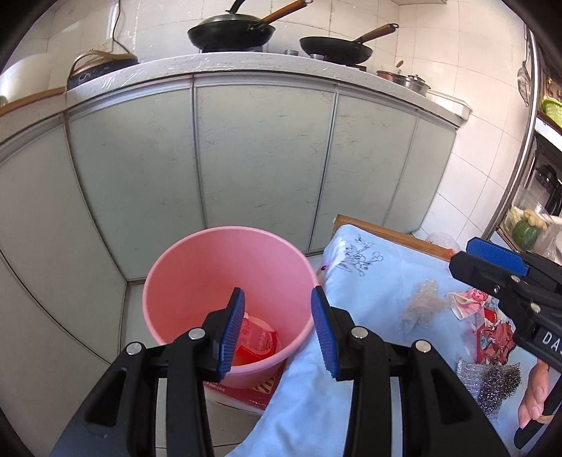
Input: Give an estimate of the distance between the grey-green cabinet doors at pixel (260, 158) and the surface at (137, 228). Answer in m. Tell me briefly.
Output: Estimated: 0.451 meters.
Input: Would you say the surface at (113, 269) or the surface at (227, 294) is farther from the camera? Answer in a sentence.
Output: The surface at (113, 269) is more distant.
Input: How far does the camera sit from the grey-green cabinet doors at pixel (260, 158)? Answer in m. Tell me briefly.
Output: 0.596 meters or so.
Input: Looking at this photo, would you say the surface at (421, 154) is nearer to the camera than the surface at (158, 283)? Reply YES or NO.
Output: NO.
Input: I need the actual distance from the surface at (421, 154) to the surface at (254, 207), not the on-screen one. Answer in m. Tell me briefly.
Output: 0.769 meters
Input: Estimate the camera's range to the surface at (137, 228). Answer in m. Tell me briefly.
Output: Roughly 0.595 meters from the viewpoint.
